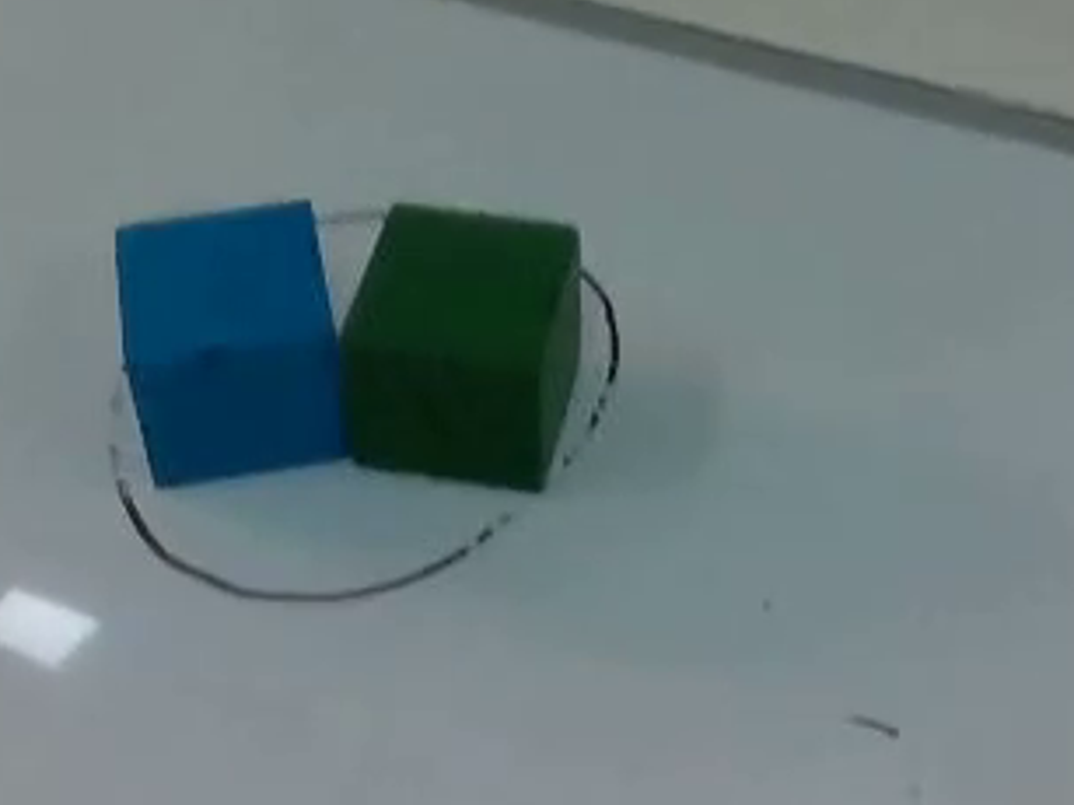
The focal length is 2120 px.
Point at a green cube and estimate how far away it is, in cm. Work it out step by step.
Location: (463, 309)
Endpoints: (442, 478), (478, 214)
Apparent size = sqrt((478 - 442)^2 + (478 - 214)^2) = 266 px
True size: about 6.5 cm
Distance from the camera = focal length * true size / apparent size = 2120 * 6.5 / 266 = 51.8 cm
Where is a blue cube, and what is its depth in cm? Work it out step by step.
Location: (222, 292)
Endpoints: (211, 216), (247, 473)
Apparent size = sqrt((247 - 211)^2 + (473 - 216)^2) = 260 px
True size: about 6.4 cm
Distance from the camera = focal length * true size / apparent size = 2120 * 6.4 / 260 = 52.2 cm
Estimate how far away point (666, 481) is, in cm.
52.7
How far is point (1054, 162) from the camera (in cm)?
61.1
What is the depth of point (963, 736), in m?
0.469
